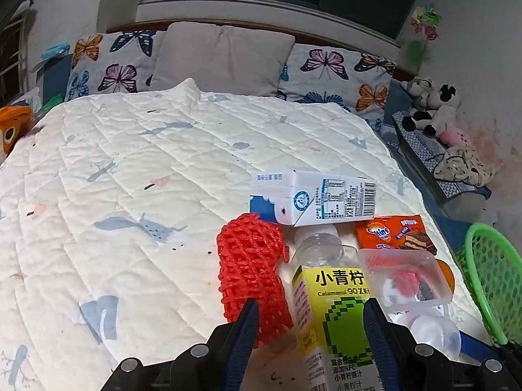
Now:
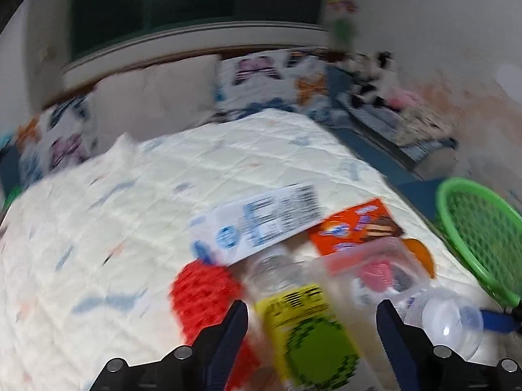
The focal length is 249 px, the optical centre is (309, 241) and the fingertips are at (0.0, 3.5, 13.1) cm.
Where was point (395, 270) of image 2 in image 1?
[422, 282]
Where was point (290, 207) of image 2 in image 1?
[353, 196]
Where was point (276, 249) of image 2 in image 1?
[330, 229]
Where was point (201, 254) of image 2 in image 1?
[259, 210]
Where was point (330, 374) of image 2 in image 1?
[357, 352]
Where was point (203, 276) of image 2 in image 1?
[261, 228]
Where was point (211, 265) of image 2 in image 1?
[271, 222]
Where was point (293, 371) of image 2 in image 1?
[326, 340]
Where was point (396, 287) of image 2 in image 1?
[419, 297]
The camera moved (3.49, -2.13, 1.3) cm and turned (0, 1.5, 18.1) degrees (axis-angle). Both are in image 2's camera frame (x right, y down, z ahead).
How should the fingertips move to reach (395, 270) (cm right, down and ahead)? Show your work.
Same point in image 1: (422, 282)
Lens distortion: too large to triangulate
Depth ≈ 21.5 cm
Right of the camera ≈ 7.8 cm
Down from the camera ≈ 2.6 cm
From the fingertips = (right, down, depth) − fingertips = (7.8, 2.6, 21.5) − (0.0, 3.5, 13.1) = (7.8, -0.9, 8.4) cm
Would the fingertips close on that exact spot? no
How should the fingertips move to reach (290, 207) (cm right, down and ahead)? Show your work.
Same point in image 1: (353, 196)
Lens distortion: small
Corrected for the turn = (353, 196) rotated by (0, -1.5, -18.1) degrees = (330, 186)
Disparity in x = 330 − 290 = 40 px
Pixels from centre = 330 − 309 = 21 px
Depth = (focal length × move right − pixels from centre × move ahead) / disparity = (249 × 3.49 − 21 × 1.3) / 40 = (869.01 − 27.3) / 40 = 841.71 / 40 = 21.0 cm
Right of the camera = (x − centre x) × depth / focal length = (290 − 309) × 21.0 / 249 = -1.6 cm
Down from the camera = (y − centre y) × depth / focal length = (207 − 241) × 21.0 / 249 = -2.9 cm
From the fingertips = (right, down, depth) − fingertips = (-1.6, -2.9, 21.0) − (0.0, 3.5, 13.1) = (-1.6, -6.4, 7.9) cm
Would the fingertips close on that exact spot? no
